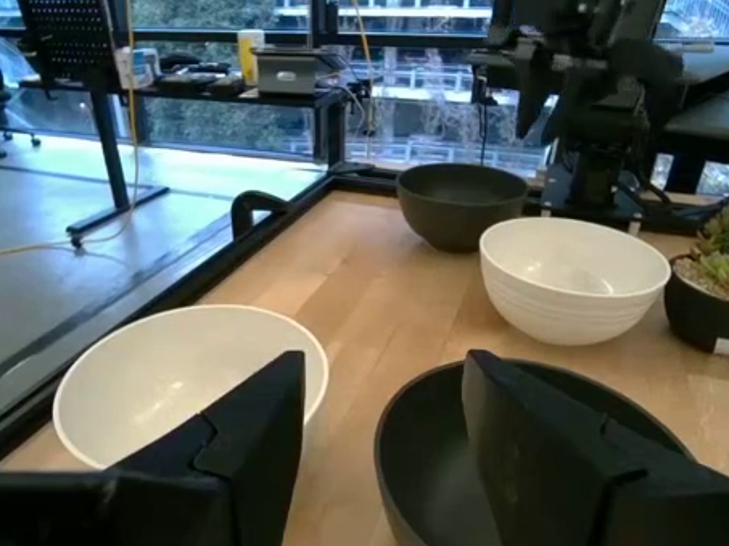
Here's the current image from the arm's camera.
Do you need to move left to be aligned with the black bowl at <433, 493>?
Answer: no
Tell me the distance from the viewpoint to the black bowl at <433, 493>. No need to be exact.
Answer: approx. 0.30 metres
The black bowl at <433, 493> relative to the end effector axis, up/down, as seen from the wrist camera? No need to be exact.
Answer: down 0.16 metres
